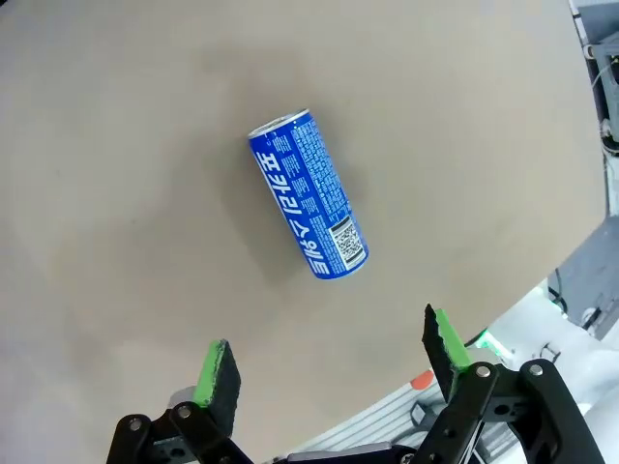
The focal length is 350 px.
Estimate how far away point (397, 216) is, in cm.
32.2
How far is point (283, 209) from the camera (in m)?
0.262
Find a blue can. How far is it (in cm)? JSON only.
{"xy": [291, 154], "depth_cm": 23.3}
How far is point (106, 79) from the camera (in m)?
0.223
